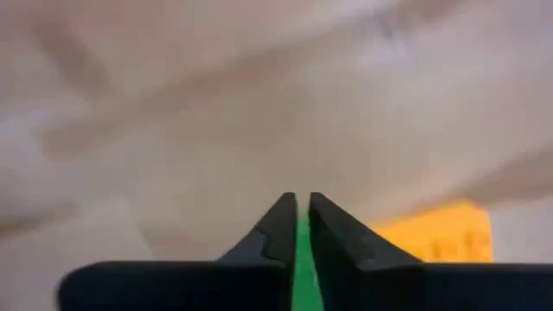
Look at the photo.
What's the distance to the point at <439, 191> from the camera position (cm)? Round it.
15

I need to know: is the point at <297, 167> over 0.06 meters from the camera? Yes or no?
Yes.

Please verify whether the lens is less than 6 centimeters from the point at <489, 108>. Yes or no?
No.

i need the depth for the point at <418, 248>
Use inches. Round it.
5

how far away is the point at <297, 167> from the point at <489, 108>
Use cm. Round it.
10

